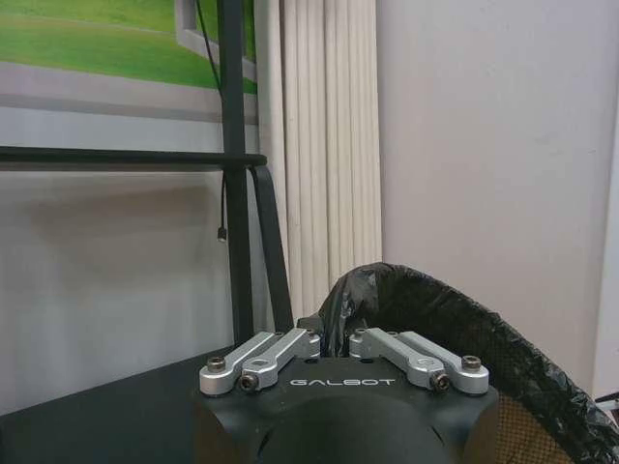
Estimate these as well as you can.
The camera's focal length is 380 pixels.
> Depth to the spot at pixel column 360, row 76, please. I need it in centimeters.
About 109 cm from the camera.
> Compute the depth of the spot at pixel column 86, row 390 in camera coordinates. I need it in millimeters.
Close to 849 mm.
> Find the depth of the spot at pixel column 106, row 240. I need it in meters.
Close to 0.88 m.
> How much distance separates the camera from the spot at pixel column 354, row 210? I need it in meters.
It's about 1.12 m away.
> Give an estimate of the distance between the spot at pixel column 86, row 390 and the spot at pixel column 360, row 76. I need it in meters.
Straight line: 1.05 m.
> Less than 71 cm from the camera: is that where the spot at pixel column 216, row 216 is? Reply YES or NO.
NO
